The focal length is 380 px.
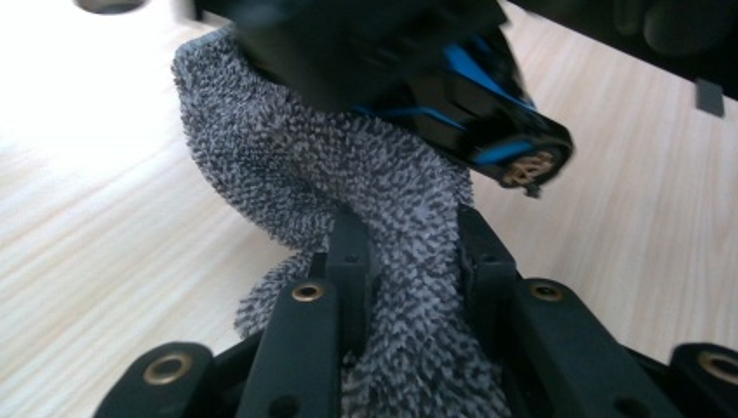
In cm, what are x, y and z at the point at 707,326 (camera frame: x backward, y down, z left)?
(-19.8, 6.2, -17.9)

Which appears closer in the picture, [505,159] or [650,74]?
[505,159]

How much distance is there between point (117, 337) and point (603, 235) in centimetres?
25.5

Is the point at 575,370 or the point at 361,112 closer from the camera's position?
the point at 575,370

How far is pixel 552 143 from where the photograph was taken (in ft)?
0.37

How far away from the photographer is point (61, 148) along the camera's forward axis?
0.20 meters

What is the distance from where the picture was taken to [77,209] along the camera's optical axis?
0.607 ft

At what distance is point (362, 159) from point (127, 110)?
0.653 ft

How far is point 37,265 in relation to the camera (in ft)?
0.55

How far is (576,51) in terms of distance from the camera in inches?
13.16

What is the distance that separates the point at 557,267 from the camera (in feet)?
0.68

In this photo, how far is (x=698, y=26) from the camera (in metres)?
0.12

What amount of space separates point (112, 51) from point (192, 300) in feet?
0.63

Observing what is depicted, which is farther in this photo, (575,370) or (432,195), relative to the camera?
(432,195)

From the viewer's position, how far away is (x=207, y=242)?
0.607ft

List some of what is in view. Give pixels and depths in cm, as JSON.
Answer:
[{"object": "grey nubby cloth", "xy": [348, 175], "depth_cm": 9.8}]

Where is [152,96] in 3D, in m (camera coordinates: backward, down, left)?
(-0.233, -0.070, 0.135)

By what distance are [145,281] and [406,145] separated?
0.14m
